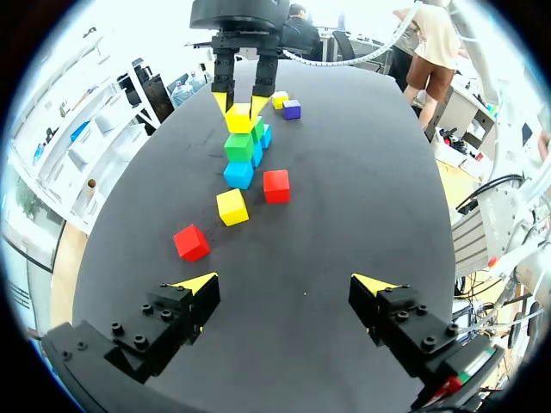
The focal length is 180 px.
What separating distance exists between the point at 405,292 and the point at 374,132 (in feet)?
1.105

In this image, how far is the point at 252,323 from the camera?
168 millimetres

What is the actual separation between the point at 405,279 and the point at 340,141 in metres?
0.243

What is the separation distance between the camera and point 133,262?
0.201m

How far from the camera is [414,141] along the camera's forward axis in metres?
0.296

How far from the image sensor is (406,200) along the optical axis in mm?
229

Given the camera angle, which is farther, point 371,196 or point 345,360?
point 371,196

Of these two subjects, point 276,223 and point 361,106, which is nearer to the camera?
point 276,223

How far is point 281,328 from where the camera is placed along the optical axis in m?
0.164

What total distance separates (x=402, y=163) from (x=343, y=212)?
0.162m

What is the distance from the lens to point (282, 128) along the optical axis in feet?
1.037

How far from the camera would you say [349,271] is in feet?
0.624

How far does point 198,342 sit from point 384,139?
0.440 meters

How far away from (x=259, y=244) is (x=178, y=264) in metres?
0.114

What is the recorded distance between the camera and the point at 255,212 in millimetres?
233

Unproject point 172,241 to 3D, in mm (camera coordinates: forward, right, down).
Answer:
(218, -156, 43)

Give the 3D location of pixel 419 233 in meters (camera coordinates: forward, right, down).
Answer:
(0.204, 0.193, 0.033)

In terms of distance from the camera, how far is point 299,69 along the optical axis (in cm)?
50.1

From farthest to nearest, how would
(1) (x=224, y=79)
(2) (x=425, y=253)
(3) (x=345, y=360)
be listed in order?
(2) (x=425, y=253) > (1) (x=224, y=79) > (3) (x=345, y=360)

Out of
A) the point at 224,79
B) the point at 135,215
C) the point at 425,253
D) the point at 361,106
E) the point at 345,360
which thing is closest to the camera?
the point at 345,360

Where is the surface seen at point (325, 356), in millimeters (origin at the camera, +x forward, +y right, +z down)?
(144, 45, 157)

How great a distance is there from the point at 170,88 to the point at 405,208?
8.022 feet

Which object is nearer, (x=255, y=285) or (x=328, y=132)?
(x=255, y=285)
